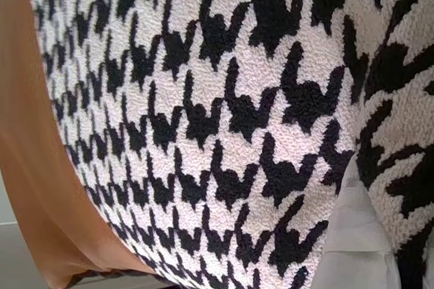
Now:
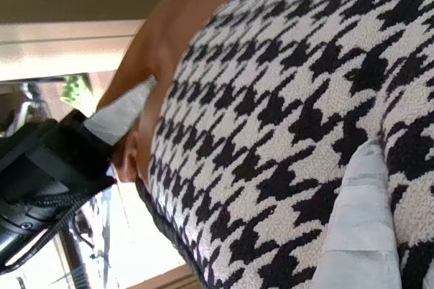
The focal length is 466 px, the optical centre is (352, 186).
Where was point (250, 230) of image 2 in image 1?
moved
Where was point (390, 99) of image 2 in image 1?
moved
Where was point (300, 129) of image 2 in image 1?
moved
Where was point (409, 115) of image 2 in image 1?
moved
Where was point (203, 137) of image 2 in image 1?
moved
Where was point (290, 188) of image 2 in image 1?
moved
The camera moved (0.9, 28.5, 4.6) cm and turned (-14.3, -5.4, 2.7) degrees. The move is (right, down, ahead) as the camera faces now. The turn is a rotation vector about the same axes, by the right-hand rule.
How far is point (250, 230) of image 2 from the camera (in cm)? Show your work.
Same point in image 1: it moved, so can't triangulate
Depth by eye ≈ 16.4 cm
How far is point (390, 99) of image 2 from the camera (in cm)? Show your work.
Same point in image 1: it moved, so can't triangulate
Depth by eye ≈ 13.9 cm
